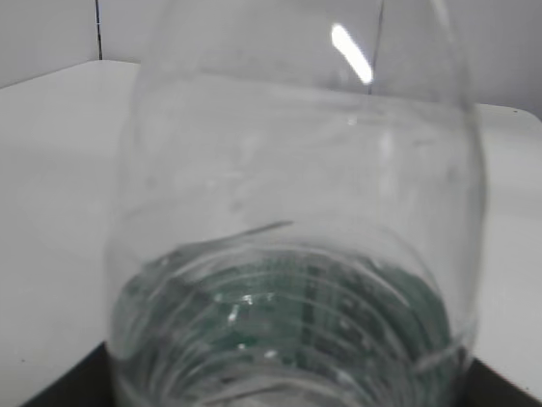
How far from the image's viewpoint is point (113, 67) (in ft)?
2.067

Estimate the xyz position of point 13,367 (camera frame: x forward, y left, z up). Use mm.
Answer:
(185, 100, -64)

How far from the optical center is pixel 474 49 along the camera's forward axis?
0.585 meters

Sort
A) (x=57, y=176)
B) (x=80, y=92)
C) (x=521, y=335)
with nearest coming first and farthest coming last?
(x=521, y=335) < (x=57, y=176) < (x=80, y=92)

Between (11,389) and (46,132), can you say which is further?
(46,132)

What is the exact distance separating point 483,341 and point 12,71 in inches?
21.34

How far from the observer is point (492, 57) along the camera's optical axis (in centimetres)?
58.3

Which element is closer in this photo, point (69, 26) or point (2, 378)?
point (2, 378)

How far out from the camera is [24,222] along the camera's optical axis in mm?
280

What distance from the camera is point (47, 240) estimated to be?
266 mm

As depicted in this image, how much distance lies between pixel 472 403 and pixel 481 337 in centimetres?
17.6

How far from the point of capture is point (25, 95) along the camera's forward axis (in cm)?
49.3

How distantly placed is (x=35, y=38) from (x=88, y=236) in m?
0.394

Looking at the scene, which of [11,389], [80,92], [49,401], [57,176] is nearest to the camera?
[49,401]

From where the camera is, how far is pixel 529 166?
1.430 feet

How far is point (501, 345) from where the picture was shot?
229 mm

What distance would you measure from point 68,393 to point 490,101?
2.081ft

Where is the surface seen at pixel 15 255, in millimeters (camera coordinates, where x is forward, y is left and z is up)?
(251, 134, -27)

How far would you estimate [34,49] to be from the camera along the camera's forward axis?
1.832 feet

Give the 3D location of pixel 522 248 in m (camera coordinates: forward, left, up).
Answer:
(0.309, -0.161, -0.029)

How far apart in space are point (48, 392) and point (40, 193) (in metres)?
0.262

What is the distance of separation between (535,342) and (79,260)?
0.232 metres

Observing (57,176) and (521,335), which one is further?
(57,176)
